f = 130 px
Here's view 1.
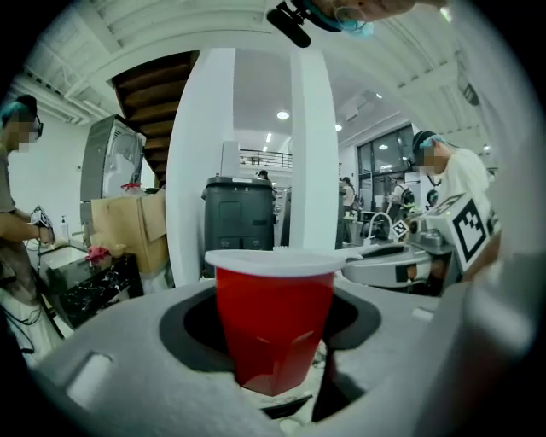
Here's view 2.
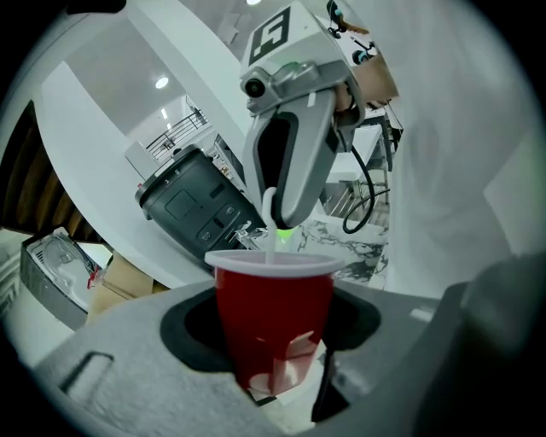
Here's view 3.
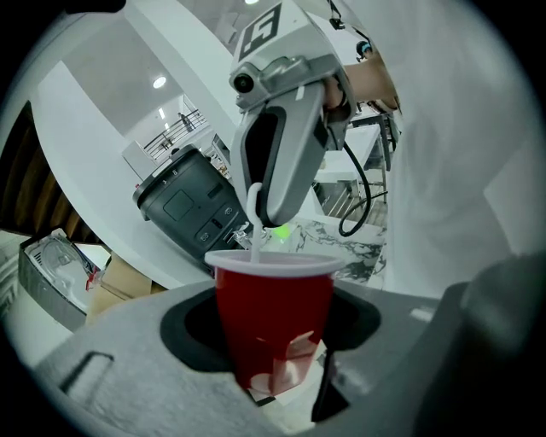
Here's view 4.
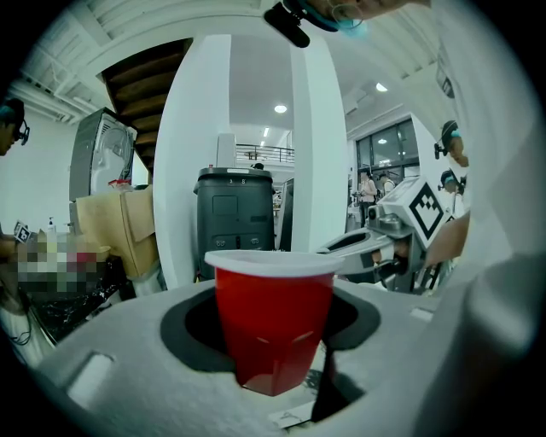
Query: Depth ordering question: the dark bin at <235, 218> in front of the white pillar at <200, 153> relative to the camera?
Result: yes
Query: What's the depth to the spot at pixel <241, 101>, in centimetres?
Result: 361.7 centimeters
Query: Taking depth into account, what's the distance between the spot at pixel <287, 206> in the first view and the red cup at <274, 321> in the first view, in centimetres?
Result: 128.9 centimeters
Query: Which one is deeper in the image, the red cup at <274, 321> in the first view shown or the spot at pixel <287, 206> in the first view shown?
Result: the spot at pixel <287, 206> in the first view shown
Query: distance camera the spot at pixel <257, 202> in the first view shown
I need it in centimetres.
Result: 95.1 centimeters
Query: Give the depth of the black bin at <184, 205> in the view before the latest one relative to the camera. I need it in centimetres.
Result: 67.2 centimeters
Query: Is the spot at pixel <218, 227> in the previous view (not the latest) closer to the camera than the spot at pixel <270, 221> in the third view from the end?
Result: no
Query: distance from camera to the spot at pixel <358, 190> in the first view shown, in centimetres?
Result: 626.8 centimeters
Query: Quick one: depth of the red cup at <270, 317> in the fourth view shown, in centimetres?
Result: 6.3 centimeters
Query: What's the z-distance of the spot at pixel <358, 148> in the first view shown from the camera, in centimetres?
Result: 592.8 centimeters
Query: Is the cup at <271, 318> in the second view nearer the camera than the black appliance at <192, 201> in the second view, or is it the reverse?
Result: the cup
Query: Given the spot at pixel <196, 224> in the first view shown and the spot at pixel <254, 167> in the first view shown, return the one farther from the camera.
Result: the spot at pixel <254, 167> in the first view shown
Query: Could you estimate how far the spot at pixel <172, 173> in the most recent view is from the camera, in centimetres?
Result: 66.0 centimeters
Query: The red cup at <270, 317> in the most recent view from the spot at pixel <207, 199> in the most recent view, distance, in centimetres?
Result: 83.4 centimeters
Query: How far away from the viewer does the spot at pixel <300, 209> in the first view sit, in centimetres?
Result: 71.3 centimeters
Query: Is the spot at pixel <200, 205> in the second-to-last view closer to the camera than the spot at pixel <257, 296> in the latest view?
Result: no
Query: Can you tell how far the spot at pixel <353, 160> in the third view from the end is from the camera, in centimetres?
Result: 55.6 centimeters
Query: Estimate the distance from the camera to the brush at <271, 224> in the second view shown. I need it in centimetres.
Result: 8.7 centimeters
